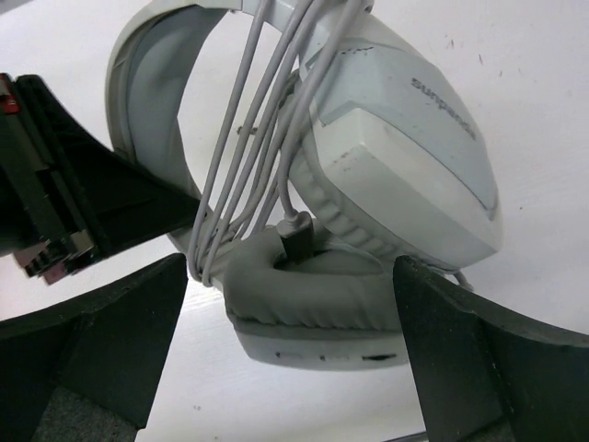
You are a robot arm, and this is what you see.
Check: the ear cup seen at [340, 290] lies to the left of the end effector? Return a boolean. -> false
